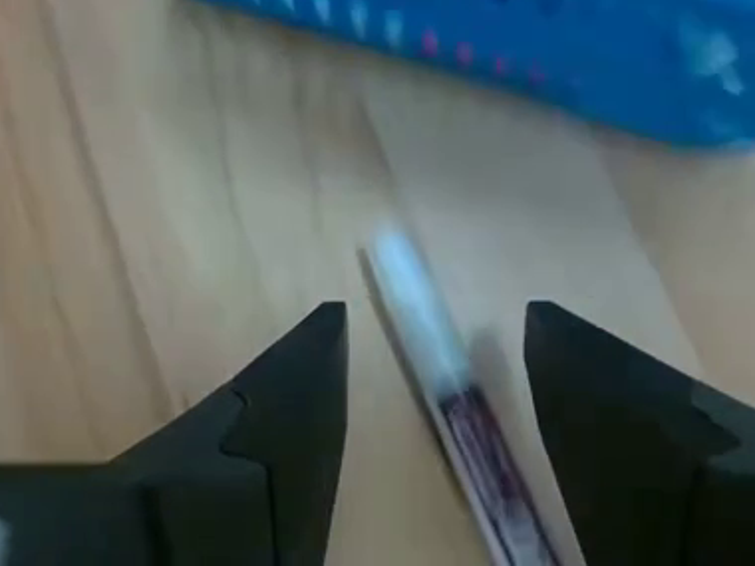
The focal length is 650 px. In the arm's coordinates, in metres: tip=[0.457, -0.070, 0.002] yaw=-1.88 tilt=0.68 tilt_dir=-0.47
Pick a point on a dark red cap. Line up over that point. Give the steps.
Dark red cap: at (487, 455)
Where the gripper would land: (424, 330)
Gap right in the image ≈ 0.011 m
Gap up in the image ≈ -0.022 m
Image right, in the arm's axes = (cos(yaw), sin(yaw)) = (cos(-1.88), sin(-1.88)) = (-0.304, -0.953)
Image up, in the arm's axes = (-sin(yaw), cos(yaw)) = (0.953, -0.304)
Move = gap right × image right + gap up × image up = 0.011 × (-0.304, -0.953) + (-0.022) × (0.953, -0.304) = (-0.024, -0.004) m
Target = tip + move = (0.457, -0.070) + (-0.024, -0.004) = (0.433, -0.074) m
Distance to move = √((-0.024)² + (-0.004)²) = 0.024 m
Lined up before the move (within 0.02 m)? 0.024 ≥ 0.02, so no
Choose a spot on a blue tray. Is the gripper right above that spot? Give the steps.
Blue tray: at (573, 10)
Where the gripper would land: (424, 330)
Gap right in the image ≈ 0.016 m
Gap up in the image ≈ 0.044 m
Image right, in the arm's axes = (cos(yaw), sin(yaw)) = (cos(-1.88), sin(-1.88)) = (-0.304, -0.953)
Image up, in the arm's axes = (-sin(yaw), cos(yaw)) = (0.953, -0.304)
Move = gap right × image right + gap up × image up = 0.016 × (-0.304, -0.953) + 0.044 × (0.953, -0.304) = (0.037, -0.029) m
Target = tip + move = (0.457, -0.070) + (0.037, -0.029) = (0.494, -0.099) m
Distance to move = √(0.037² + (-0.029)²) = 0.047 m
Lined up (within 0.02 m)? 0.047 ≥ 0.02, so no
